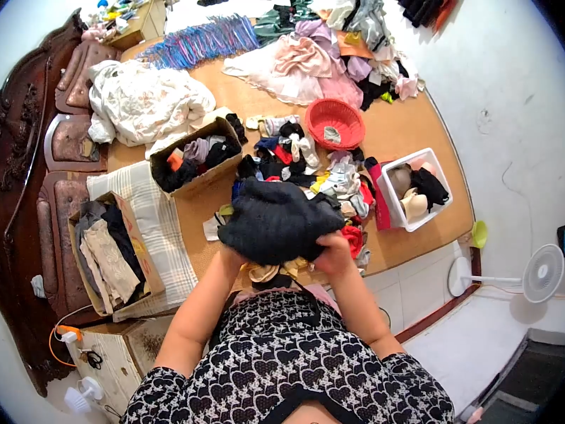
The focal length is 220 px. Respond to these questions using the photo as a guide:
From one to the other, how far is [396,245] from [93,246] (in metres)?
1.251

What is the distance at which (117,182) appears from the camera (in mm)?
765

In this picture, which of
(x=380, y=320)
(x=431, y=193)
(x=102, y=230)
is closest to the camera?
(x=380, y=320)

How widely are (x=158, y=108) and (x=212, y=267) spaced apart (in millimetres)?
852

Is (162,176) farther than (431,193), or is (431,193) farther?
(431,193)

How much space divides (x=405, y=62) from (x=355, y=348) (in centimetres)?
165.4

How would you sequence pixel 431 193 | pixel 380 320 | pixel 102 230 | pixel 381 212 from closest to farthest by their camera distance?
pixel 380 320, pixel 102 230, pixel 431 193, pixel 381 212

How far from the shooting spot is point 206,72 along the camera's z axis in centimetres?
97.8

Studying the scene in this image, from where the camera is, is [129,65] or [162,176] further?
[129,65]

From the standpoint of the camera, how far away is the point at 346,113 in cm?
96.0

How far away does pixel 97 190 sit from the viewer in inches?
28.51

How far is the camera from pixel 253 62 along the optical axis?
39.55 inches

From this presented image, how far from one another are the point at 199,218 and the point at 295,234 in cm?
64.2

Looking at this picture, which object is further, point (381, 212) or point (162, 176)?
point (381, 212)

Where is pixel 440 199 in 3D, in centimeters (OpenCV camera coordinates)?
(69.3, -5.4, 76.9)

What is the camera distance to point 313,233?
0.331 m

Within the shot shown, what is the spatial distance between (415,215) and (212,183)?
83.8 centimetres

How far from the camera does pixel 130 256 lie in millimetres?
610

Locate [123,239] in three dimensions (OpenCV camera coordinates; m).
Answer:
(-0.553, 0.100, 0.611)

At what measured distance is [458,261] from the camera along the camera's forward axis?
145.7 centimetres

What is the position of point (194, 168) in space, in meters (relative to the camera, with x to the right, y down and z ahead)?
(-0.300, -0.149, 0.691)

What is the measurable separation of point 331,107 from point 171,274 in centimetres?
104.8

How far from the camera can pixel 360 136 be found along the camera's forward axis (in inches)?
36.93
